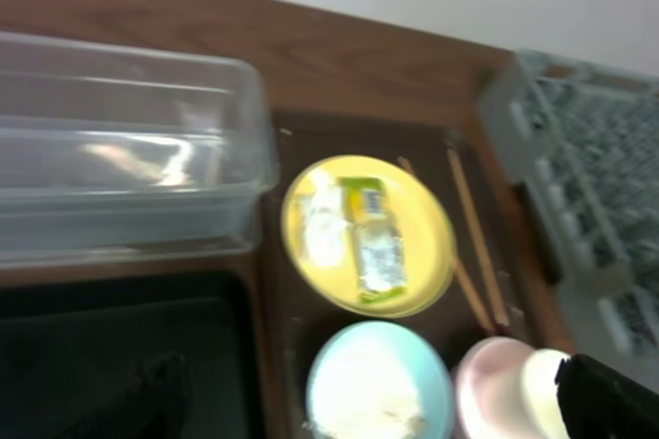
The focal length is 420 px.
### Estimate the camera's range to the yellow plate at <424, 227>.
Its depth is about 0.469 meters.

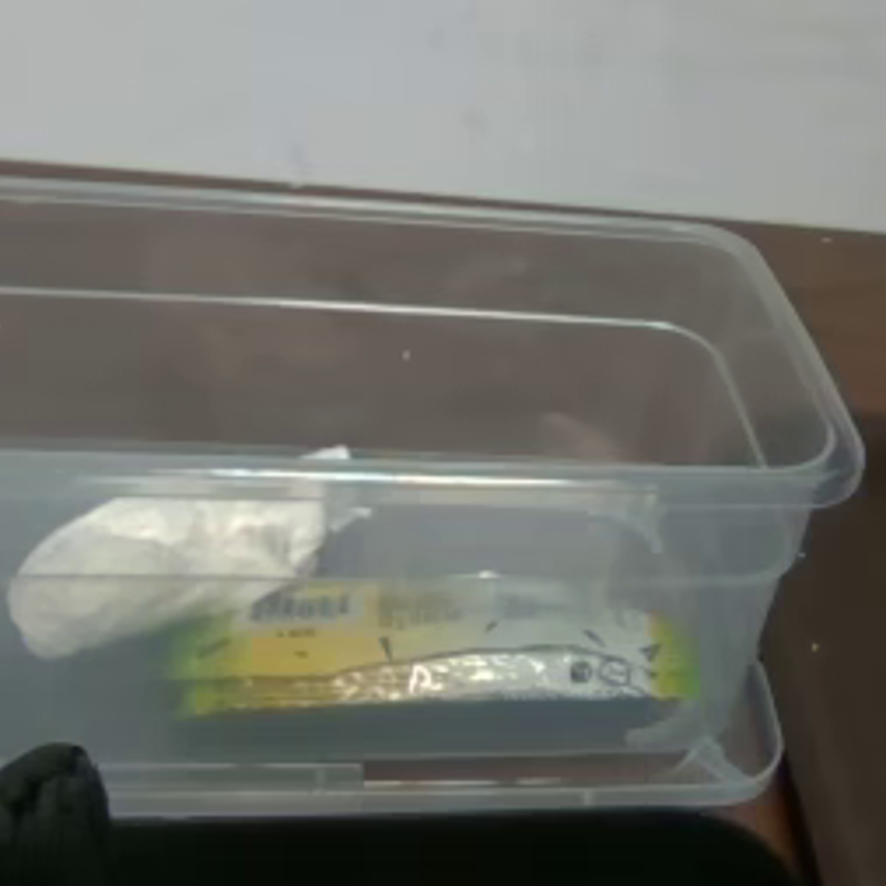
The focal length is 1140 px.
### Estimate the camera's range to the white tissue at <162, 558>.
Its depth is about 0.244 meters.

